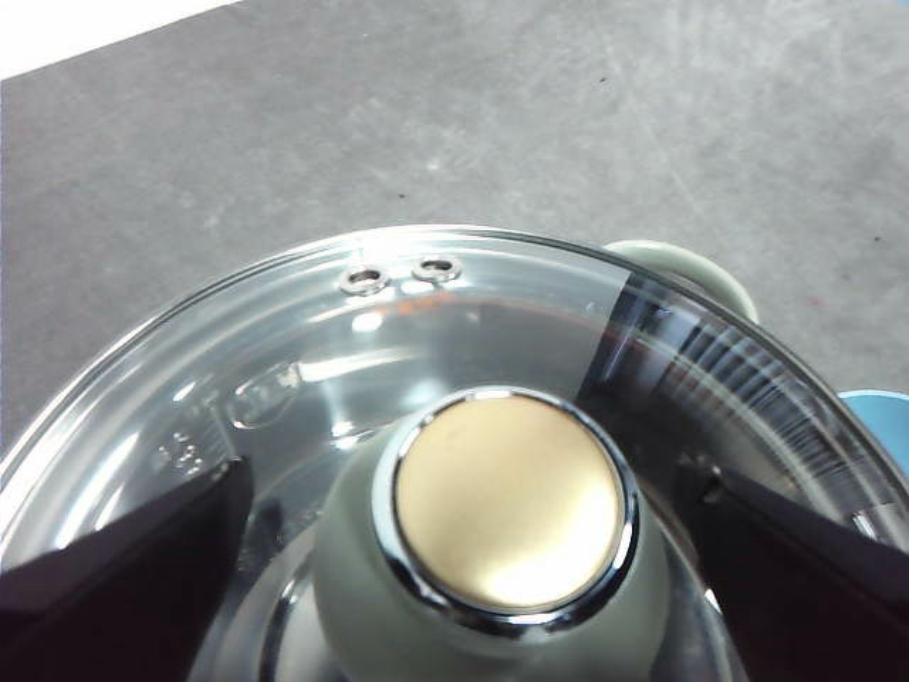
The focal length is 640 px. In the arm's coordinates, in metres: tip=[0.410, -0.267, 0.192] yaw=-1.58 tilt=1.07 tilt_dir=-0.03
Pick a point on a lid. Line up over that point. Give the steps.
Lid: pixel (276, 370)
Going straight down, the gripper lands at: (464, 472)
Offset right in the picture ~ -0.059 m
Offset up in the picture ~ 0.061 m
Picture right, in the arm's axes = (cos(yaw), sin(yaw)) = (cos(-1.58), sin(-1.58)) = (-0.009, -1.000)
Picture up, in the arm's axes = (-sin(yaw), cos(yaw)) = (1.000, -0.009)
Move = offset right * picture right + offset up * picture up = -0.059 * (-0.009, -1.000) + 0.061 * (1.000, -0.009) = (0.062, 0.058) m
Goal = tip + move = (0.410, -0.267) + (0.062, 0.058) = (0.472, -0.209) m
Distance to move = sqrt(0.062**2 + 0.058**2) = 0.085 m
Lined up before moving (within 0.02 m)? 0.085 >= 0.02, so no
